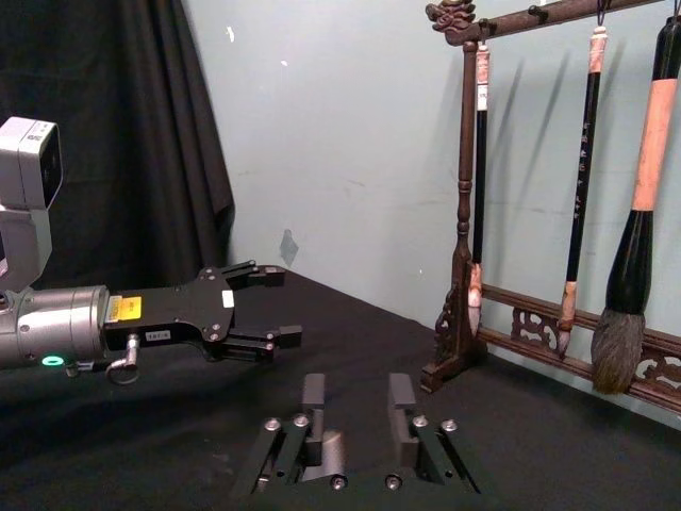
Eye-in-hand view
The z-distance from the camera to the spot at pixel [272, 317] is 24.4 inches.
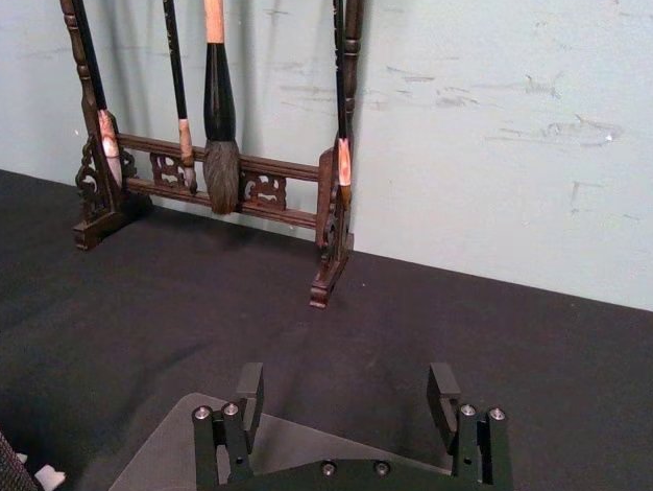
The z-distance from the camera to the spot at pixel [184, 130] is 13.8 inches.
